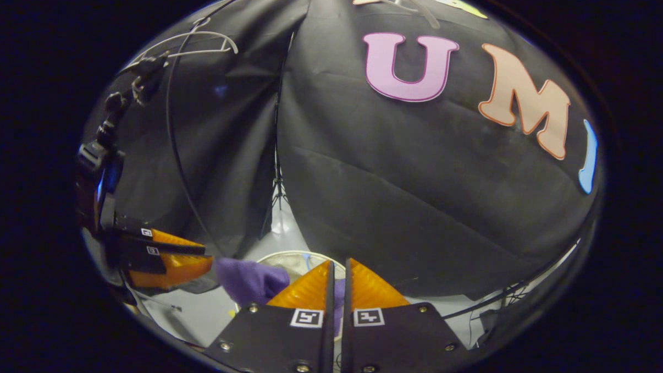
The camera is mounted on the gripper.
closer to camera: the point at (349, 273) or the point at (359, 309)? Comparing how far the point at (349, 273) and the point at (359, 309) are from the camera, the nearer is the point at (359, 309).
Along the optical axis, what's the offset from the point at (478, 218) to the point at (270, 102)? Roughly is fine. The depth of the point at (270, 102) exceeds that of the point at (478, 218) by 246 millimetres.
Depth of the point at (379, 303) from the viewer? Roughly is fine. The point at (379, 303) sits 72 millimetres from the camera.
Check: the point at (259, 206) nearer than 500 millimetres to camera? (Y/N) N
